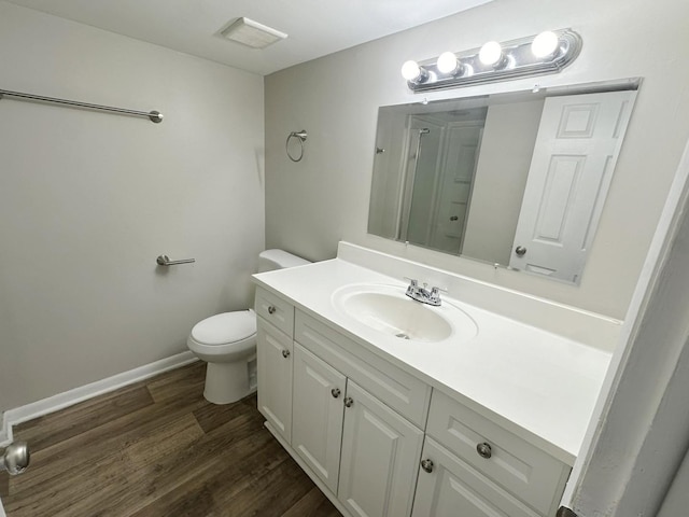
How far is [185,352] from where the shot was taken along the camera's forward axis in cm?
219

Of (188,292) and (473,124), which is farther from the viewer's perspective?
(188,292)

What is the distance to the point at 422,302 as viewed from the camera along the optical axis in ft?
4.22

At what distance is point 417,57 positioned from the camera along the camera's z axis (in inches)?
52.3

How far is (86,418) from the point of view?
169 centimetres

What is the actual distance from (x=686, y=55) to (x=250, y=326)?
2.05m

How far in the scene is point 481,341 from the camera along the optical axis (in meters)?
1.00

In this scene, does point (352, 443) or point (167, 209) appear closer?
point (352, 443)

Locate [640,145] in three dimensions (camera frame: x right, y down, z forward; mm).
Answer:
(865, -329, 894)

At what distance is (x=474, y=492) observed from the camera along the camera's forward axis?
0.79m

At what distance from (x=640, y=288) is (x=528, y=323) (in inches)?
36.9

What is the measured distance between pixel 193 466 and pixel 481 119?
2.00m

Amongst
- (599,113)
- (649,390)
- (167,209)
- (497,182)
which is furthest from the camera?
(167,209)

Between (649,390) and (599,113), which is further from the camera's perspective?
(599,113)

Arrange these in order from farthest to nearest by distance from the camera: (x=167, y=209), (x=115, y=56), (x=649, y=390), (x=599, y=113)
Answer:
(x=167, y=209) → (x=115, y=56) → (x=599, y=113) → (x=649, y=390)

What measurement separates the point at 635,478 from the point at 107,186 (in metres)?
2.16

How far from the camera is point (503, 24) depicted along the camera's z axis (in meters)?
1.09

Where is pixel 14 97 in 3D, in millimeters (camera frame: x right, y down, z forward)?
(-1455, -710, 1347)

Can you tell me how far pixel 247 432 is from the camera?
1650 mm

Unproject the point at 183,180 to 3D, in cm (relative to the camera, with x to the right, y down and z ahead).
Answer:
(-101, -49, 191)

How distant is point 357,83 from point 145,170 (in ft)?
4.24

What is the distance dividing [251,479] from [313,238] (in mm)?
1304

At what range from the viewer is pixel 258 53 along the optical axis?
169cm
